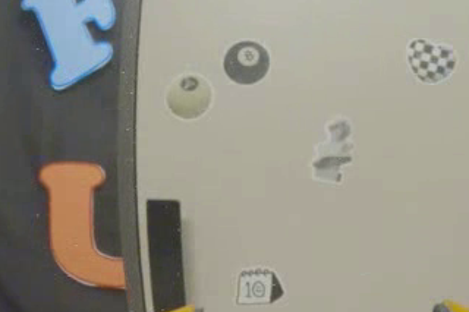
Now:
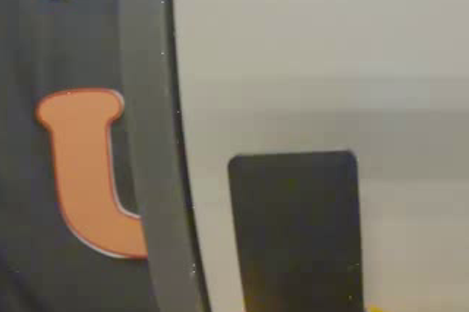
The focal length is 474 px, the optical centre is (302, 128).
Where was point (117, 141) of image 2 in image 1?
[99, 203]
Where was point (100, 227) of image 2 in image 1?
[79, 264]
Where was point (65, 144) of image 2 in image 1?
[58, 201]
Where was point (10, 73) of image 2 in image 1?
[20, 144]
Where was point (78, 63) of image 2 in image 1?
[71, 143]
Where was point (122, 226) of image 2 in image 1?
[97, 263]
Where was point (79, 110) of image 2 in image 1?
[71, 177]
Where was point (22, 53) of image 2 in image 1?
[30, 130]
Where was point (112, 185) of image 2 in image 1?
[91, 233]
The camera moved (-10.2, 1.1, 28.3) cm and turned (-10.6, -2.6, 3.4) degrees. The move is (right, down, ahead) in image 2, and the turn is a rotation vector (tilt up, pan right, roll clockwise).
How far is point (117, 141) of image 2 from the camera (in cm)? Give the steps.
Same point in image 1: (99, 203)
Lens distortion: too large to triangulate
Estimated depth ≈ 76.2 cm
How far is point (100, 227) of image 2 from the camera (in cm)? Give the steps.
Same point in image 1: (79, 264)
Lens distortion: too large to triangulate
Estimated depth ≈ 75.6 cm
